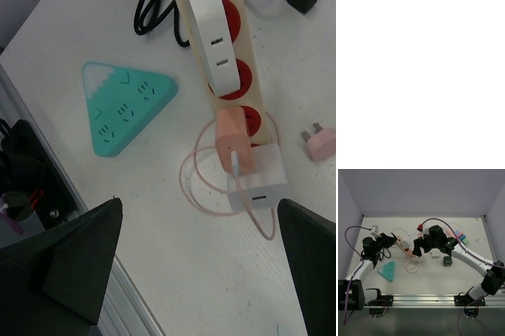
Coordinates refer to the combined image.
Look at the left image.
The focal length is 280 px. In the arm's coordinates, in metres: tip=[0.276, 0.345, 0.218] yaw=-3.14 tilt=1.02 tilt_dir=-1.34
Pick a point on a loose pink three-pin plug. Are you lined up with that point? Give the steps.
Loose pink three-pin plug: at (319, 143)
Going straight down, the gripper lands at: (259, 203)
Gap right in the image ≈ 0.070 m
Gap up in the image ≈ 0.062 m
Image right, in the arm's axes = (cos(yaw), sin(yaw)) = (cos(-3.14), sin(-3.14)) = (-1.000, -0.002)
Image up, in the arm's axes = (-sin(yaw), cos(yaw)) = (0.002, -1.000)
Move = gap right * image right + gap up * image up = 0.070 * (-1.000, -0.002) + 0.062 * (0.002, -1.000) = (-0.070, -0.062) m
New position = tip + move = (0.276, 0.345) + (-0.070, -0.062) = (0.206, 0.283) m
Length of the move = sqrt((-0.070)^2 + (-0.062)^2) = 0.094 m
Lined up (within 0.02 m)? 0.094 >= 0.02, so no
